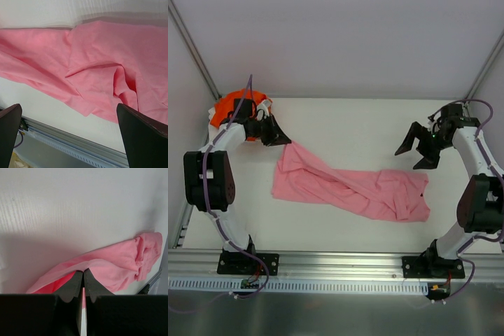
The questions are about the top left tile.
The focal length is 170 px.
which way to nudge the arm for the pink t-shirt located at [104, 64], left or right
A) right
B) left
A
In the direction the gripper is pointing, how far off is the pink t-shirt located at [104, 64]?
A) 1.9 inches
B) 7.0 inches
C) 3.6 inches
C
